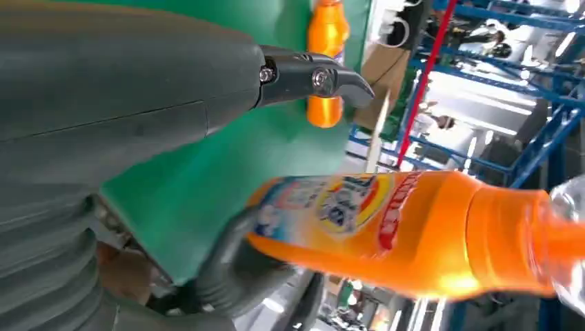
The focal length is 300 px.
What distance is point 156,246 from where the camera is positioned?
1.203 ft

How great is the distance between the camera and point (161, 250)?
14.86 inches

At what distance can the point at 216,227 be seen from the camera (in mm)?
478
